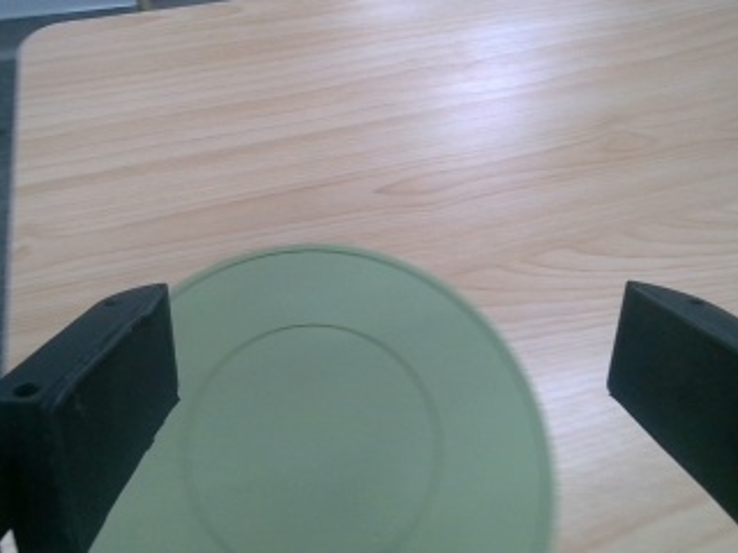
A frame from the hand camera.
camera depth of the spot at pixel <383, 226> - 226 mm
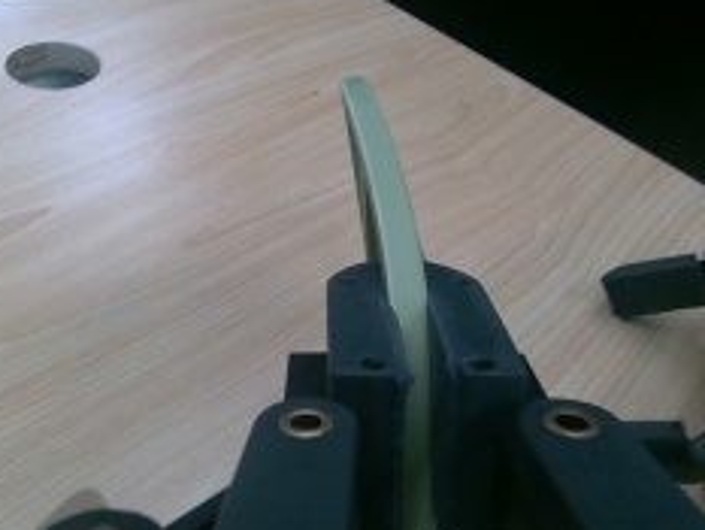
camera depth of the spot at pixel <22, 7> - 396 mm
